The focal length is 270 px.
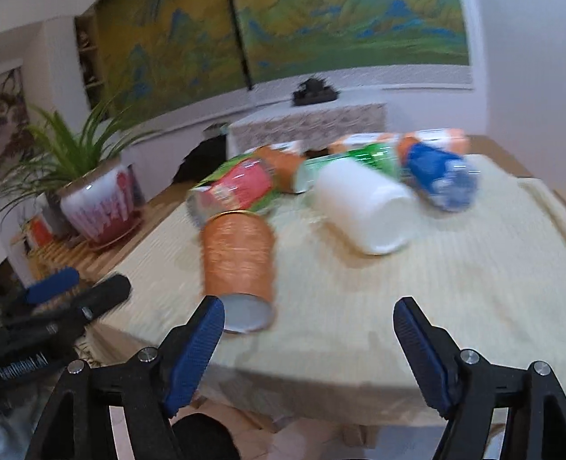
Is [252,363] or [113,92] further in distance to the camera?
[113,92]

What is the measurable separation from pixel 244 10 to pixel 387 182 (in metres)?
1.906

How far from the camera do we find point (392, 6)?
3.753 feet

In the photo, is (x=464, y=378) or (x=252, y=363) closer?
(x=464, y=378)

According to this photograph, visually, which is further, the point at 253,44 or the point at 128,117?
the point at 128,117

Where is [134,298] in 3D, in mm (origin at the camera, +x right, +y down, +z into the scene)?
(-176, 80, 281)

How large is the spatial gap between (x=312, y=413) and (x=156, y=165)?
261.6 cm

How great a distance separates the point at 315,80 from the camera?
48.70 inches

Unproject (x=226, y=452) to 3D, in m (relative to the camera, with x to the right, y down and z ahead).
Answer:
(-0.091, 0.318, 0.291)

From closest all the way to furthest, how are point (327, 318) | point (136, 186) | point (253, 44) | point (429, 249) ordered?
1. point (327, 318)
2. point (429, 249)
3. point (253, 44)
4. point (136, 186)

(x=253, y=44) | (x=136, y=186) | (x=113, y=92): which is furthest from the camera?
(x=136, y=186)

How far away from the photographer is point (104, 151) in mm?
432

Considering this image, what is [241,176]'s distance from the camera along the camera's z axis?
1.041ft

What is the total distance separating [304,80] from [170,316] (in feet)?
5.736

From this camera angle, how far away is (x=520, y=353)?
12.1 cm

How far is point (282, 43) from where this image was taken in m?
1.496

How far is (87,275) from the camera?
0.419m

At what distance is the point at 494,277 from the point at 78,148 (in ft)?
2.169

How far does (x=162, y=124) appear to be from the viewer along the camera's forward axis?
6.887ft

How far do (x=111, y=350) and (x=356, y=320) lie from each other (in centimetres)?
33.3

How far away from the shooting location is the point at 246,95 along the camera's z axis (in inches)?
69.41

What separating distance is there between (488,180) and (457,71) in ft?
4.933

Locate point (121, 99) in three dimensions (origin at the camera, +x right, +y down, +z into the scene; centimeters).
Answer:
(-158.2, -122.5, 207.2)
